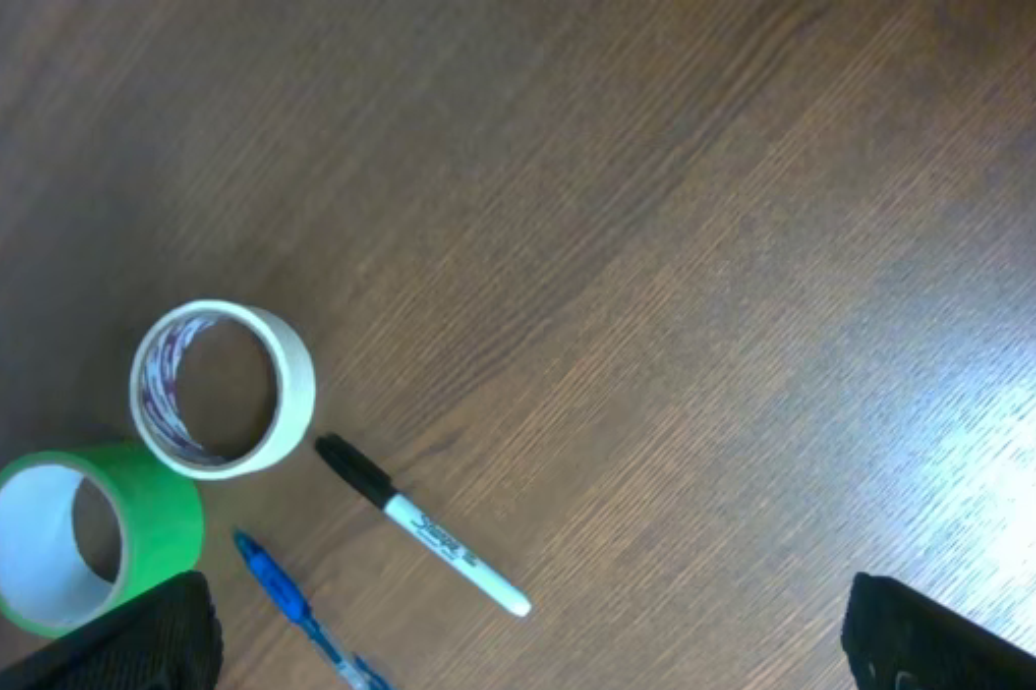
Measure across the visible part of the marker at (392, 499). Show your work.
Actual span ≈ 13.7 cm
Edge pixels: (318, 438), (526, 611)
Span in pixels = √((526 - 318)² + (611 - 438)²) = 271 px
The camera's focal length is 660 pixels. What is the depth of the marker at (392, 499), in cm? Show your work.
Distance = focal length · actual span / span in pixels = 660 · 13.7 / 271 = 33.4 cm
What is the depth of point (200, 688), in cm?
9.0
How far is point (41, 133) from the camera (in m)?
0.37
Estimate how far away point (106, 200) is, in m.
0.37
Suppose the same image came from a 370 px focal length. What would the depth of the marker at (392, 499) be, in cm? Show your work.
Distance = focal length · actual span / span in pixels = 370 · 13.7 / 271 = 18.7 cm
